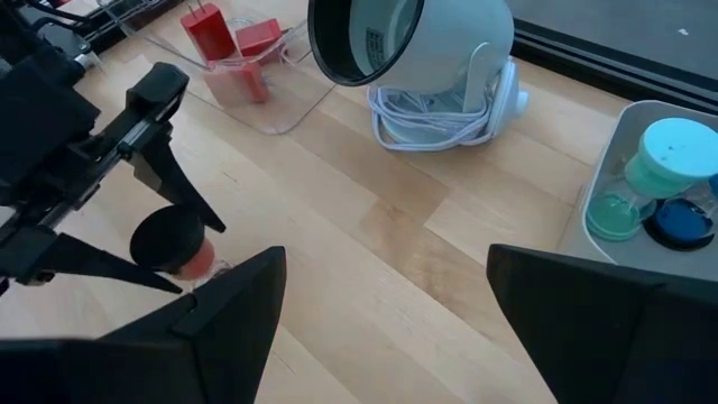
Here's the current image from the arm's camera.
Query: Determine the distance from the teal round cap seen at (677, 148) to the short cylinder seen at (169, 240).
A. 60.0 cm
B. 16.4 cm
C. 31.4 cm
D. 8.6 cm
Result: C
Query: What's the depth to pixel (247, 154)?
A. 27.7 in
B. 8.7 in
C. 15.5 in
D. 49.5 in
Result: C
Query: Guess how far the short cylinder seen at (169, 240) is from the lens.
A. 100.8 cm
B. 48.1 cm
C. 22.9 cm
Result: C
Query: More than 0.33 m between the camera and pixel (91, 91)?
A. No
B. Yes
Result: B
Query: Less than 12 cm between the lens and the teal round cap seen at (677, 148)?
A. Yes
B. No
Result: B
